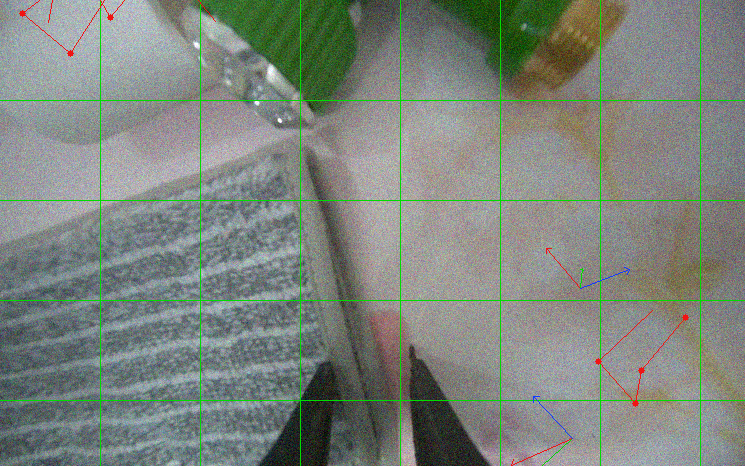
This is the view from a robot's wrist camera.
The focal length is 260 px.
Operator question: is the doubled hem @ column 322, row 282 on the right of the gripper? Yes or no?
No.
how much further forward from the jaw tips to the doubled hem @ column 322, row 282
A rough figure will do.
1cm.
